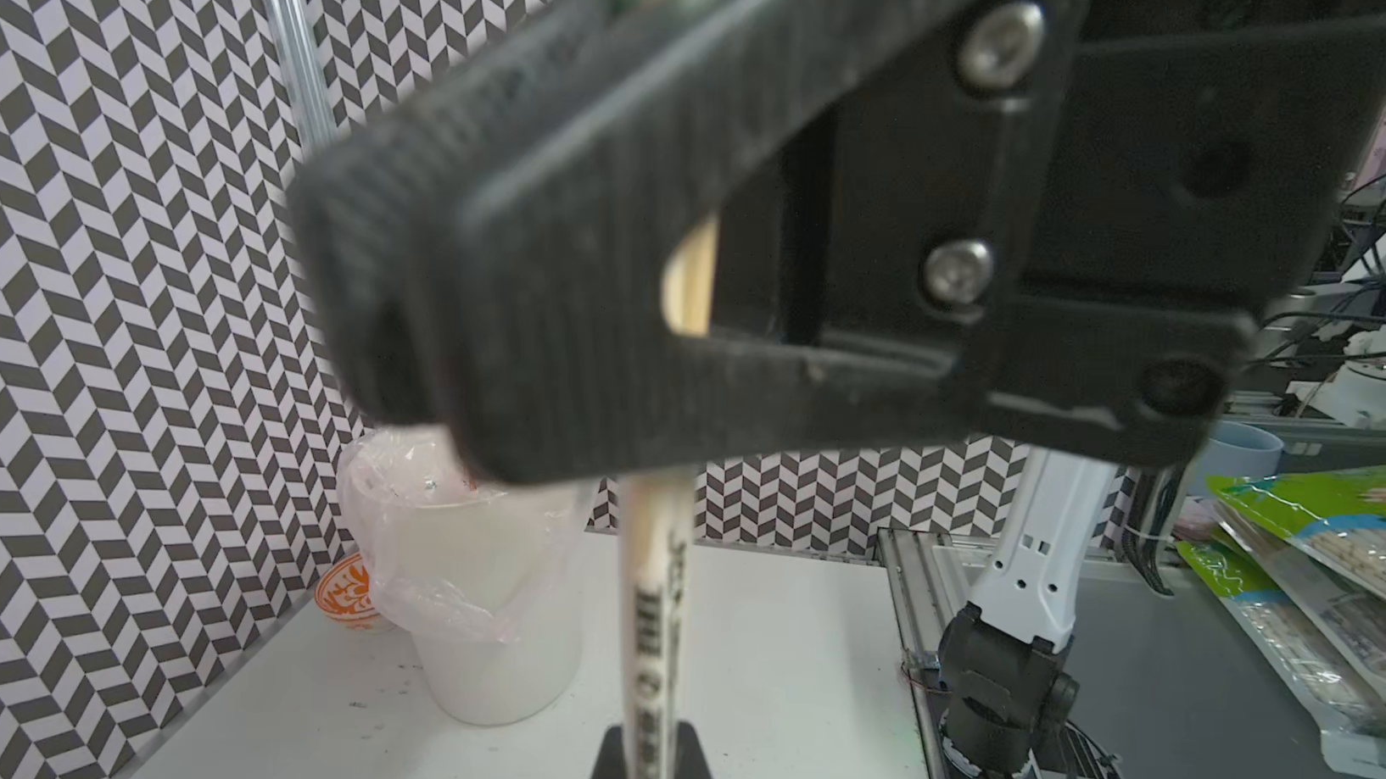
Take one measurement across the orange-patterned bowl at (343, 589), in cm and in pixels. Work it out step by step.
Real size ≈ 7.4 cm
Edge pixels: (333, 567), (361, 629)
Size in the image = √((361 − 333)² + (629 − 567)²) = 68 px
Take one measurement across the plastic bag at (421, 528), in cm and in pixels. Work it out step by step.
Real size ≈ 18.9 cm
Edge pixels: (340, 499), (564, 581)
Size in the image = √((564 − 340)² + (581 − 499)²) = 239 px
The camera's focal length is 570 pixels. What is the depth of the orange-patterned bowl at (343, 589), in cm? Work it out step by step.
Depth = focal length × real size / size in the image = 570 × 7.4 / 68 = 62.0 cm
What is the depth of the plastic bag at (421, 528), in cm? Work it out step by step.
Depth = focal length × real size / size in the image = 570 × 18.9 / 239 = 45.1 cm
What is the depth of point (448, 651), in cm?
48.3
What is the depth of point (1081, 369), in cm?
7.5
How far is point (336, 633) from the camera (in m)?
0.63
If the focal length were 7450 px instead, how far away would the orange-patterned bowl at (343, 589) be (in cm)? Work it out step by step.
Depth = focal length × real size / size in the image = 7450 × 7.4 / 68 = 810.7 cm
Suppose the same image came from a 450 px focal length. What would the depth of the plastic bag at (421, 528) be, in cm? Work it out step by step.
Depth = focal length × real size / size in the image = 450 × 18.9 / 239 = 35.6 cm
